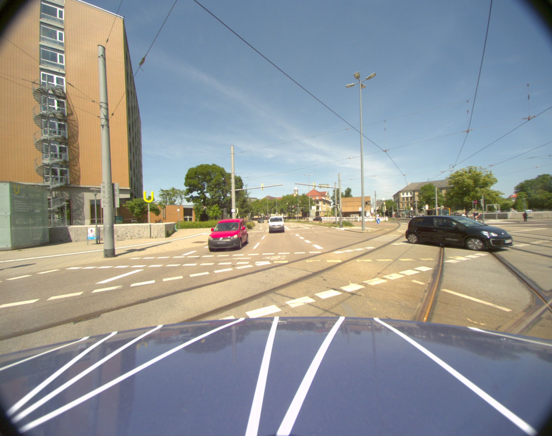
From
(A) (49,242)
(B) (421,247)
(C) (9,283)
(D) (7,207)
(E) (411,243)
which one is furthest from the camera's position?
(A) (49,242)

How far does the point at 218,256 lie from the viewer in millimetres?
9541

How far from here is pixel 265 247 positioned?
39.5 ft

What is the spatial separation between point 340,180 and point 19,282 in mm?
26358

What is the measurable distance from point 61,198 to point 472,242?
4802 cm

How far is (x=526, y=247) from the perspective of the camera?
27.7 ft

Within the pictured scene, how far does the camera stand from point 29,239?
12996mm

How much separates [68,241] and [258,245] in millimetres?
16050

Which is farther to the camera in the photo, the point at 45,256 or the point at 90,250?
the point at 90,250

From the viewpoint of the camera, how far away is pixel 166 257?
9.97 m

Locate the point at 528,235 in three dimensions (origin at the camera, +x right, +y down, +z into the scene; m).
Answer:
(15.79, 0.96, 12.20)

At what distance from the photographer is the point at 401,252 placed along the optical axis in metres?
8.27

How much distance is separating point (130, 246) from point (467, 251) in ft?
62.8

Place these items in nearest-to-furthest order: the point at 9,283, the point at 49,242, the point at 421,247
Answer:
the point at 9,283 < the point at 421,247 < the point at 49,242

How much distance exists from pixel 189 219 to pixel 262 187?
92.3 feet

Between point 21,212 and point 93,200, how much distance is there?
25017 mm

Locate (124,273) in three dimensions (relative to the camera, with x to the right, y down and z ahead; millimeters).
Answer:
(-5576, 1923, 7059)

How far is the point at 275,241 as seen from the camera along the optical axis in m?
15.6

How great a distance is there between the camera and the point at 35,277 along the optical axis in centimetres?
709

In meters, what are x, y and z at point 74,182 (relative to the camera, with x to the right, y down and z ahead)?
(-32.68, -6.02, 31.20)

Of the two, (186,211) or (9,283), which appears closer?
(9,283)

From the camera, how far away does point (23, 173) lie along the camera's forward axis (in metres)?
28.4

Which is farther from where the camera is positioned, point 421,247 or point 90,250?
point 90,250
